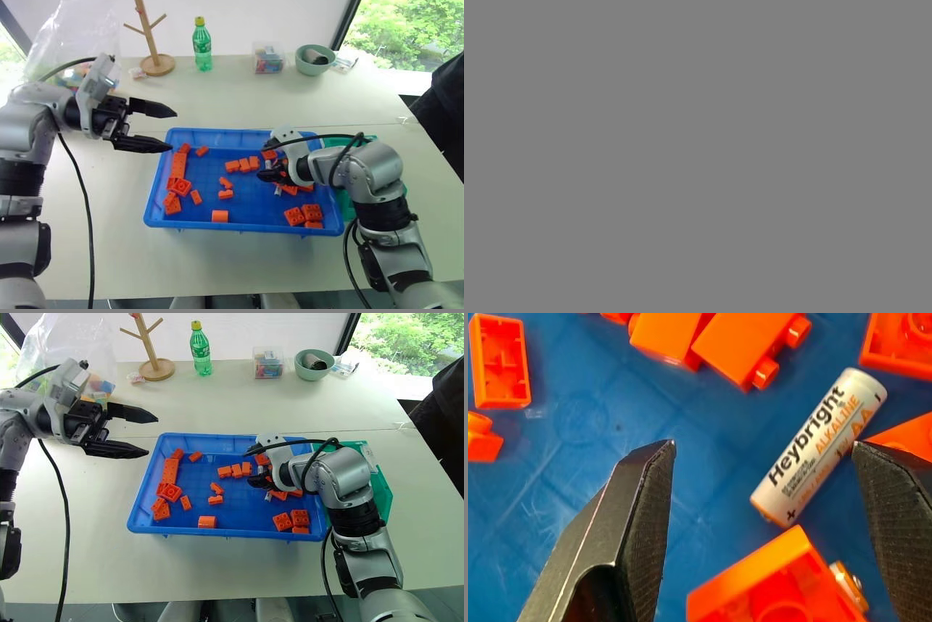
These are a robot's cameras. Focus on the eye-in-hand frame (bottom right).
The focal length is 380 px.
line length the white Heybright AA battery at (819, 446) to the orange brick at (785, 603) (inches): 2
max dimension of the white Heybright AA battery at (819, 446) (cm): 5
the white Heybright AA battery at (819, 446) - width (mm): 16
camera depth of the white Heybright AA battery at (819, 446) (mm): 117
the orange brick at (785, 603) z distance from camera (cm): 9
